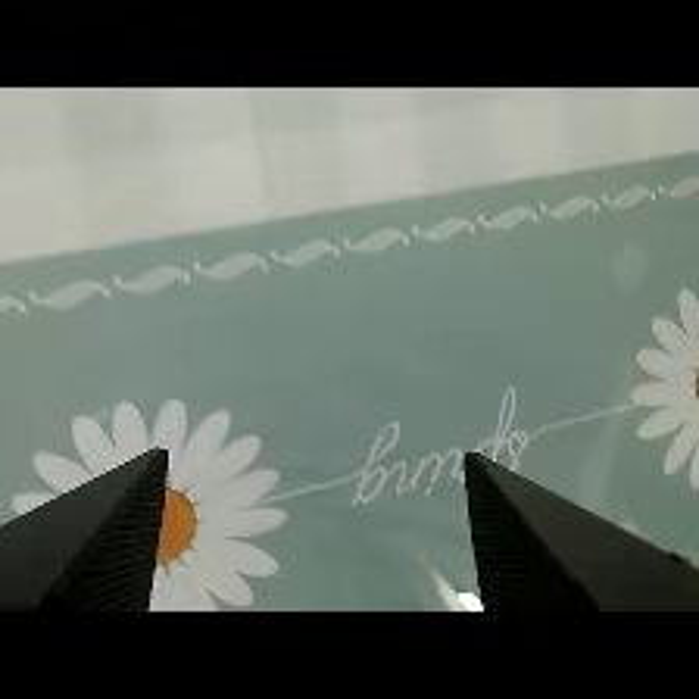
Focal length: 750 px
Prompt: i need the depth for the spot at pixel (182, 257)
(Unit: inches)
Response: 12.8 in

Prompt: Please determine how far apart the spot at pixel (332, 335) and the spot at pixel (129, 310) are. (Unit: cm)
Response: 9.2 cm

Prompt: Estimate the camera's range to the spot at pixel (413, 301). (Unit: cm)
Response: 35.9 cm

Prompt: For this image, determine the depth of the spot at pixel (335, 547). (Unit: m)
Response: 0.359 m

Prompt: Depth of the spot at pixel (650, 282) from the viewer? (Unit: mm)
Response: 398 mm

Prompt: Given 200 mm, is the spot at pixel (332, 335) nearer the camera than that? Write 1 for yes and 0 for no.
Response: 0

